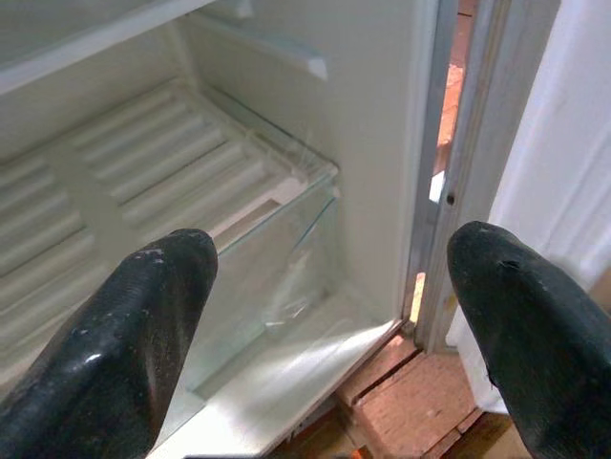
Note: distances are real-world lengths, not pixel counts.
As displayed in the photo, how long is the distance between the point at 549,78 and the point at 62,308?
0.35 m

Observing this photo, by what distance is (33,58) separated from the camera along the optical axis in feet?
0.62

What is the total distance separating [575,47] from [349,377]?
457 millimetres

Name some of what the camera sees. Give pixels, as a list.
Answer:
- glass shelf (278, 191)

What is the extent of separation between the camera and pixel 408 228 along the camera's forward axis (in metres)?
0.36

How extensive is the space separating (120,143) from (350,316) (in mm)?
348

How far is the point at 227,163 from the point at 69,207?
0.15m

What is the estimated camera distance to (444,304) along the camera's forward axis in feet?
1.34

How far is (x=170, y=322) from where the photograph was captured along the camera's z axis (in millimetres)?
73

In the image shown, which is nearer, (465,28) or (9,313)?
(465,28)

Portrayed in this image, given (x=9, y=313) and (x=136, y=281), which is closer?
(x=136, y=281)

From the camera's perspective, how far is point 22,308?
293 mm

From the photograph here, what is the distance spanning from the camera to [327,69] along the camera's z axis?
0.30 metres

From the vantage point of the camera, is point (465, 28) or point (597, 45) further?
point (465, 28)

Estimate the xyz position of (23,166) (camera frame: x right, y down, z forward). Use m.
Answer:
(-0.295, -0.063, 0.393)

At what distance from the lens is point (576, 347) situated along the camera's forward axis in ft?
0.19

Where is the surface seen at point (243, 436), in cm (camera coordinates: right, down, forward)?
(-7.6, 24.0, 44.3)

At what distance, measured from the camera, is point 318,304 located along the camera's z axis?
0.53 metres
